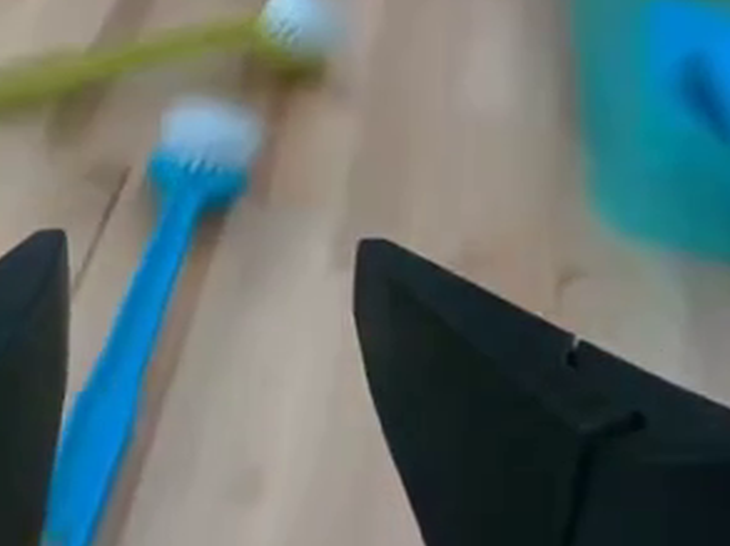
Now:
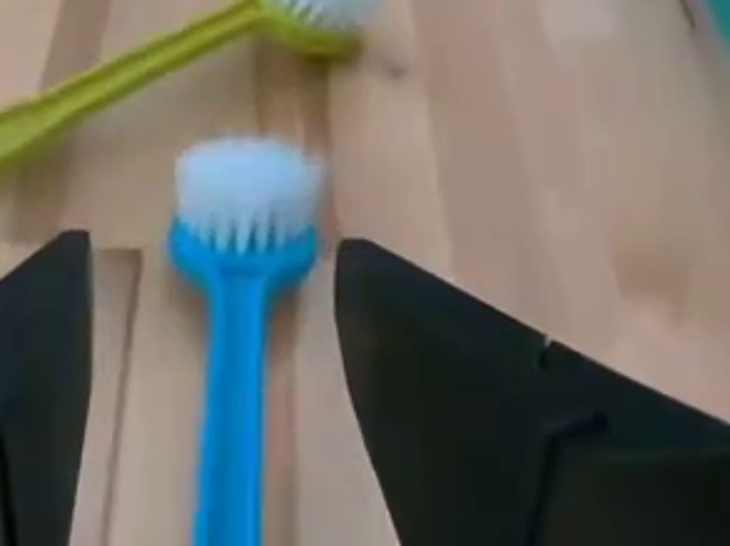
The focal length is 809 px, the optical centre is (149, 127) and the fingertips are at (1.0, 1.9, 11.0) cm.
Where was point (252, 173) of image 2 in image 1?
[213, 127]
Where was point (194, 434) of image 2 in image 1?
[132, 284]
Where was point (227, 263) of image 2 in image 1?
[181, 177]
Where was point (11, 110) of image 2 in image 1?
[64, 62]
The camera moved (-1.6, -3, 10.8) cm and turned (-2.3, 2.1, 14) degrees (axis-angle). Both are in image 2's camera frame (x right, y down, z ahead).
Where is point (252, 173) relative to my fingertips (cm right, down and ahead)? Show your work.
Match in image 1: (213, 127)
Lens distortion: small
With the camera's turn undone = (213, 127) rotated by (2.3, -2.1, -14) degrees = (178, 83)
Disparity in y = 83 - 173 = -90 px
Pixels from centre = 83 - 127 = -44 px
Depth = (focal length * move down - pixels from centre * move ahead) / disparity = (809 * (-3) - (-44) * 10.8) / (-90) = (-2427 - (-475.2)) / (-90) = -1951.8 / (-90) = 21.7 cm
Right of the camera = (x - centre x) * depth / focal length = (252 - 149) * 21.7 / 809 = 2.8 cm
Down from the camera = (y - centre y) * depth / focal length = (173 - 127) * 21.7 / 809 = 1.2 cm
Offset = (right, down, depth) - fingertips = (2.8, 1.2, 21.7) - (1.0, 1.9, 11.0) = (1.8, -0.7, 10.7) cm
If I closed now, would that point be between the fingertips? no
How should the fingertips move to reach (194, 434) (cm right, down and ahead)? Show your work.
Match in image 1: (132, 284)
Lens distortion: small
With the camera's turn undone = (132, 284) rotated by (2.3, -2.1, -14) degrees = (137, 254)
Disparity in y = 254 - 434 = -180 px
Pixels from centre = 254 - 127 = 127 px
Depth = (focal length * move down - pixels from centre * move ahead) / disparity = (809 * (-3) - 127 * 10.8) / (-180) = (-2427 - 1371.6) / (-180) = -3798.6 / (-180) = 21.1 cm
Right of the camera = (x - centre x) * depth / focal length = (194 - 149) * 21.1 / 809 = 1.2 cm
Down from the camera = (y - centre y) * depth / focal length = (434 - 127) * 21.1 / 809 = 8.0 cm
Offset = (right, down, depth) - fingertips = (1.2, 8.0, 21.1) - (1.0, 1.9, 11.0) = (0.2, 6.1, 10.1) cm
If I closed now, would that point be between the fingertips? no
